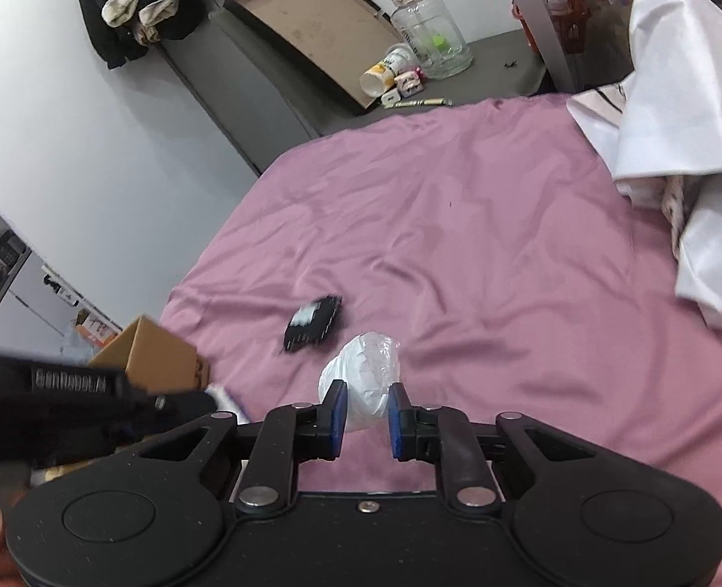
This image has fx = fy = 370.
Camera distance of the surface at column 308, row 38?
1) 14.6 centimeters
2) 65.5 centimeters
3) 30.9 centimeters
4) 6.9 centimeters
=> 2
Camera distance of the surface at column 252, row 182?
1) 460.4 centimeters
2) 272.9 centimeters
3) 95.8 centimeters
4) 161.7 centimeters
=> 4
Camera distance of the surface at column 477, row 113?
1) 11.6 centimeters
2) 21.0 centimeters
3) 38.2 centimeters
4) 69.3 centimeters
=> 3
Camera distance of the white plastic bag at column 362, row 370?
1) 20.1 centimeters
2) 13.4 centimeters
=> 2
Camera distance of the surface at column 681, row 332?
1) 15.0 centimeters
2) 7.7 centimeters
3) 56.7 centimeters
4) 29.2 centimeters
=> 1
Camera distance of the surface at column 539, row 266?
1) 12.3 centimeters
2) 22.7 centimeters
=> 2
